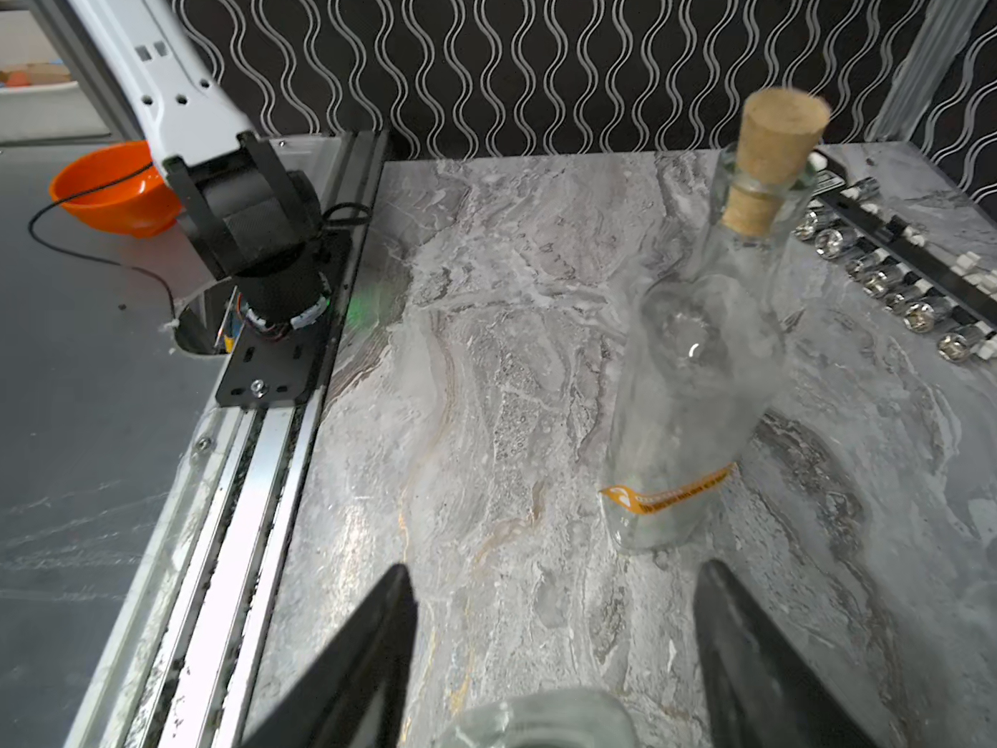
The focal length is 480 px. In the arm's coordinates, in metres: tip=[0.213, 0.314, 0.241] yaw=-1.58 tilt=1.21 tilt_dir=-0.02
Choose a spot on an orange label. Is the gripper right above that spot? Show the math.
Orange label: at (668, 497)
Spot straight below the gripper: (534, 723)
Error right in the picture ≈ 0.064 m
Error up in the picture ≈ 0.080 m
Picture right, in the arm's axes = (cos(yaw), sin(yaw)) = (cos(-1.58), sin(-1.58)) = (-0.009, -1.000)
Picture up, in the arm's axes = (-sin(yaw), cos(yaw)) = (1.000, -0.009)
Move = error right × picture right + error up × picture up = 0.064 × (-0.009, -1.000) + 0.080 × (1.000, -0.009) = (0.079, -0.065) m
Goal = tip + move = (0.213, 0.314) + (0.079, -0.065) = (0.292, 0.249) m
Distance to move = √(0.079² + (-0.065)²) = 0.102 m
Lined up (within 0.02 m)? 0.102 ≥ 0.02, so no
